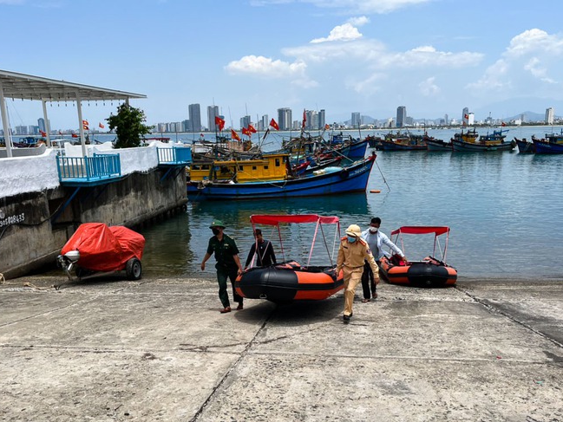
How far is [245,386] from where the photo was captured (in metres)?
5.09

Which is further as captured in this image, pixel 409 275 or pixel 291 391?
pixel 409 275

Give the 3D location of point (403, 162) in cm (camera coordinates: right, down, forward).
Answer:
(1889, -750, 6626)

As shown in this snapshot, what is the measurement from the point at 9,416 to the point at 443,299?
7.84m

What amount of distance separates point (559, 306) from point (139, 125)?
819 inches

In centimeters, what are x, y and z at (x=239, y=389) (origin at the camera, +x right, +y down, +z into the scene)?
(-48, 207, 502)

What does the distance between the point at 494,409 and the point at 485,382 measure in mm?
609

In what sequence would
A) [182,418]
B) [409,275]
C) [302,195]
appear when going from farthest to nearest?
[302,195], [409,275], [182,418]

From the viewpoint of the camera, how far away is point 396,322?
7378mm

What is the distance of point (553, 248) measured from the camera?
1797 centimetres

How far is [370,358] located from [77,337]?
14.8 ft

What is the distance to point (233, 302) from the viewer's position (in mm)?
9127

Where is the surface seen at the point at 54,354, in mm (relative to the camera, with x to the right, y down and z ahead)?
(-3165, 2006, 6095)

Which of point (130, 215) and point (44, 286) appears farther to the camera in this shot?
point (130, 215)

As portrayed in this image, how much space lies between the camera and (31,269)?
13.3 m

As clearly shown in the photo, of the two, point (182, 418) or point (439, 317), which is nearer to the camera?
point (182, 418)

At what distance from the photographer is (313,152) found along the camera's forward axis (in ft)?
194

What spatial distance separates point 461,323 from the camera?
7266 millimetres

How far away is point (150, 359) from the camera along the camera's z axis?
5.87 meters

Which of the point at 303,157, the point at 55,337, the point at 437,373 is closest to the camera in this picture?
the point at 437,373

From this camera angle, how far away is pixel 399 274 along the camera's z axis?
10.8m

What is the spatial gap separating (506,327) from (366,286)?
2.63 m

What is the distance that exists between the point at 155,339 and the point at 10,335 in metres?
2.38
